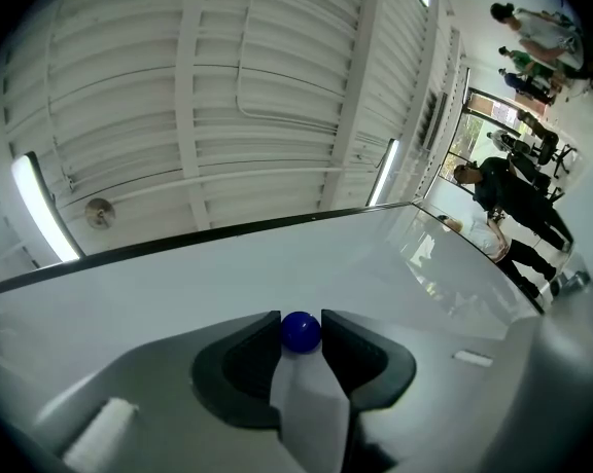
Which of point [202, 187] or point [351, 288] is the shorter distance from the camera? Point [351, 288]
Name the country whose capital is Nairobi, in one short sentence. Nairobi is the capital of Kenya.
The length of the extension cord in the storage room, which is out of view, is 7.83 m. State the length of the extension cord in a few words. 7.83 m
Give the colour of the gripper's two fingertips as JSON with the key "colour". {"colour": "black"}
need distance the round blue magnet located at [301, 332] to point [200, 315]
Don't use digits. Eight centimetres
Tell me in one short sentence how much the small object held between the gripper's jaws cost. I can't tell its price from the photo.
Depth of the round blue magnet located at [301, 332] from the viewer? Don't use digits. Nine centimetres
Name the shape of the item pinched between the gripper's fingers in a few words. Round, like a ball
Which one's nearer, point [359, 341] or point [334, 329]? Point [359, 341]
